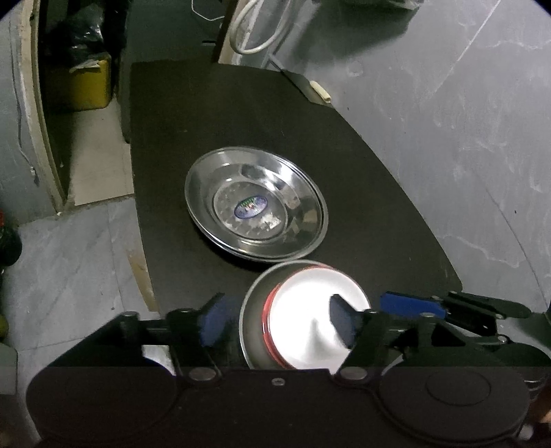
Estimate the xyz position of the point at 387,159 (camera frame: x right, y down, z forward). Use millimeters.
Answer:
(242, -164, 520)

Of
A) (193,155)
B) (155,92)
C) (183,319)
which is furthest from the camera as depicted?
(155,92)

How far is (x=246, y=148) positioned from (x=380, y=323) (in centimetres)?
28.2

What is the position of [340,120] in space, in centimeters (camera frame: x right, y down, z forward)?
(15.0, -27.4, 57.1)

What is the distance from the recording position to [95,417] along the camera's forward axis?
0.114 feet

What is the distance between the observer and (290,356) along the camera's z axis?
6.50 inches

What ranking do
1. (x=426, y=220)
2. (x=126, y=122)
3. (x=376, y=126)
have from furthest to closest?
1. (x=126, y=122)
2. (x=376, y=126)
3. (x=426, y=220)

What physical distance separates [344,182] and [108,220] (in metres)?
1.025

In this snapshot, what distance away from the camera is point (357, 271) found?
0.318 m

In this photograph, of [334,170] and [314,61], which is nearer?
[334,170]

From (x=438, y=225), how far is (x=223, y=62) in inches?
34.50

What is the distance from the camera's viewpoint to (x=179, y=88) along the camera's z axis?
415 mm

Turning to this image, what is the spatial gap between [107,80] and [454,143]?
1790 millimetres

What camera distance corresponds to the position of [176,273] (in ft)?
0.760

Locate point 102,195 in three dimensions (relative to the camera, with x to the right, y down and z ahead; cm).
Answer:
(-83.3, -18.1, 100.7)

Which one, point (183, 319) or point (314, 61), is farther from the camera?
point (314, 61)

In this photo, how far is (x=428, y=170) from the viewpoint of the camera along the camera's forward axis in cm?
44.3

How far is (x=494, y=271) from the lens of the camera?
1.146 ft

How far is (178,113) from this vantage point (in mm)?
368

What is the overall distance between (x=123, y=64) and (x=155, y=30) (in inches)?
8.75

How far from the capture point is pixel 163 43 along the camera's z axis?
83.8 cm

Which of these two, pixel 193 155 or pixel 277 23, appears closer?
pixel 193 155

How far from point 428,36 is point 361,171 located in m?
0.342
